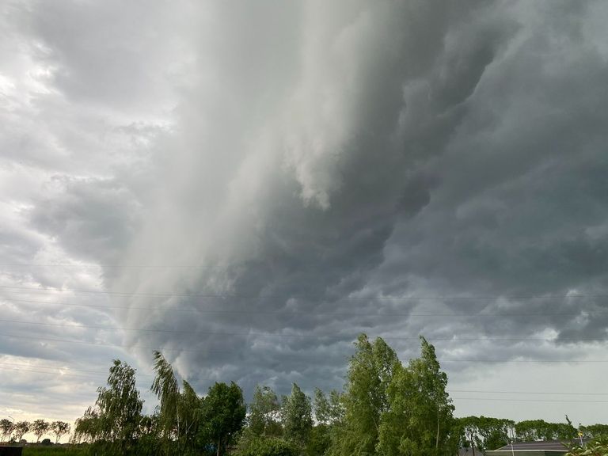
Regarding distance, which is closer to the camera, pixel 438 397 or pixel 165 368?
pixel 438 397

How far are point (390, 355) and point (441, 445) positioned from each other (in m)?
16.9

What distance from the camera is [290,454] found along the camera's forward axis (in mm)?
65562

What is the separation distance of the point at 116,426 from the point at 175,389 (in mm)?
10066

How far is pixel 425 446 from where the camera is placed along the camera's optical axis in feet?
179

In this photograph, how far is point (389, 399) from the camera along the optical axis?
58.8 meters

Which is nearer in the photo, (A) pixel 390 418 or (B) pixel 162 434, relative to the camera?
(A) pixel 390 418

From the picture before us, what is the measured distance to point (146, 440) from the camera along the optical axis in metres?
68.6

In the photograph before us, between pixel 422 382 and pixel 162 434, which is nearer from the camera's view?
pixel 422 382

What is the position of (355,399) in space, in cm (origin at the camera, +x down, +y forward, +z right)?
(2642, 6575, 799)

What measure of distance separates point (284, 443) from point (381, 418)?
671 inches

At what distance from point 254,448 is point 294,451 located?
6.39 meters

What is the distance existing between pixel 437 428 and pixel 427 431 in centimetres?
257

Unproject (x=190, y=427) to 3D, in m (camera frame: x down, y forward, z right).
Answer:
(36.90, 78.75, -20.97)

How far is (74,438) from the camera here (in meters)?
65.4

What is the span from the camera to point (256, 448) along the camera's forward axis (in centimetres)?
6525

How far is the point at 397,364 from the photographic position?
65500 mm

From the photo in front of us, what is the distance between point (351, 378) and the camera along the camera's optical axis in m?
67.1

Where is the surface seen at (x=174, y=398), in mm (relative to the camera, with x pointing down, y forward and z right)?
(28769, 71938, -21827)

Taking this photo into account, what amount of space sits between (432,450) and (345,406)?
1560cm

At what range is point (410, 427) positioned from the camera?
183ft
